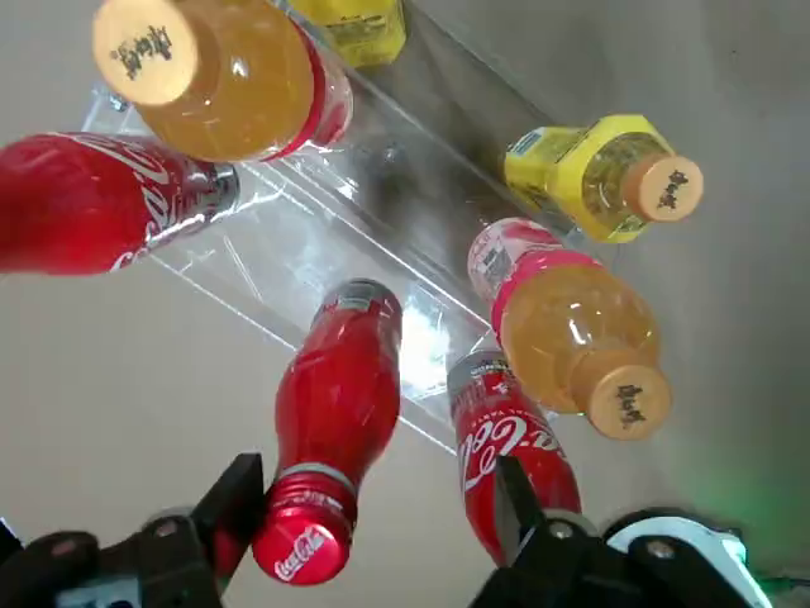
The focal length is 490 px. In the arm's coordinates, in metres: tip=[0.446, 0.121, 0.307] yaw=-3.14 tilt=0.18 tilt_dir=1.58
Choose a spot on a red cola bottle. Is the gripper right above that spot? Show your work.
Red cola bottle: pixel (338, 389)
Where the gripper would land: (385, 428)
Gap right in the image ≈ -0.018 m
Gap up in the image ≈ 0.014 m
Image right, in the arm's axes = (cos(yaw), sin(yaw)) = (cos(-3.14), sin(-3.14)) = (-1.000, -0.002)
Image up, in the arm's axes = (-sin(yaw), cos(yaw)) = (0.002, -1.000)
Move = gap right · image right + gap up · image up = -0.018 · (-1.000, -0.002) + 0.014 · (0.002, -1.000) = (0.018, -0.014) m
New position = tip + move = (0.446, 0.121) + (0.018, -0.014) = (0.464, 0.107) m
Length of the move = √(0.018² + (-0.014)²) = 0.023 m
Lined up (within 0.02 m)? 0.023 ≥ 0.02, so no
